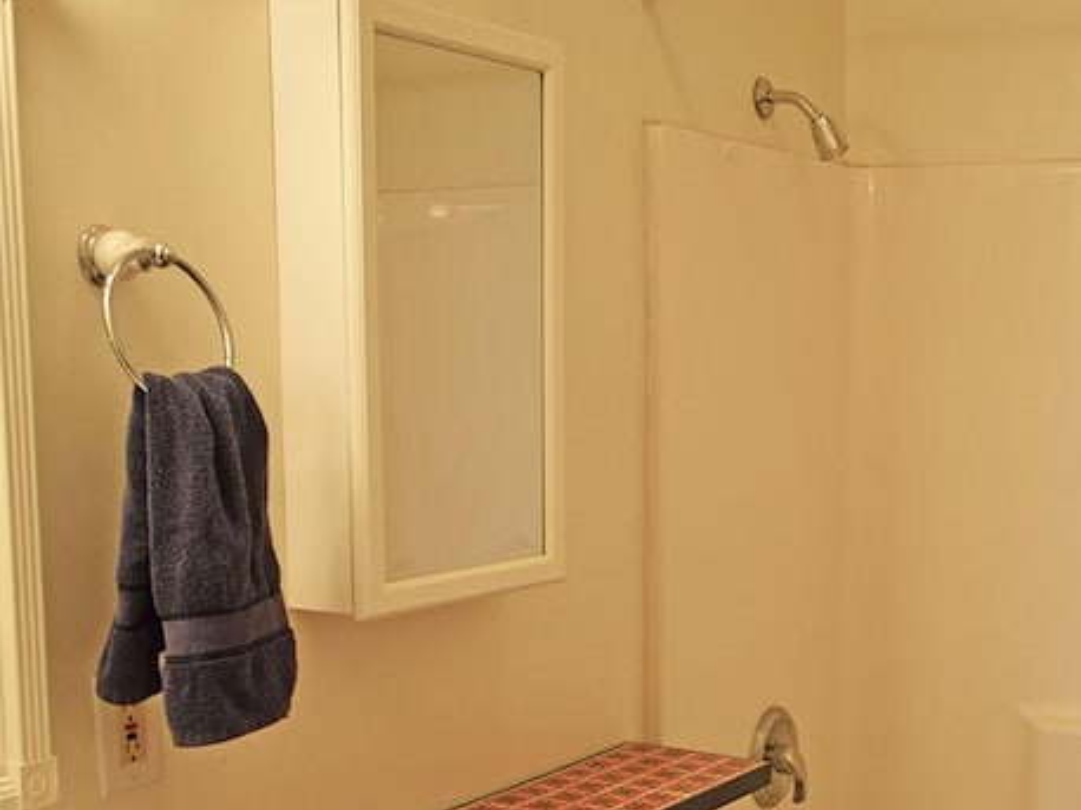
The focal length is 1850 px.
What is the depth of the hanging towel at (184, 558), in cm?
169.9
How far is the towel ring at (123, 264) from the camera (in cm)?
172.2
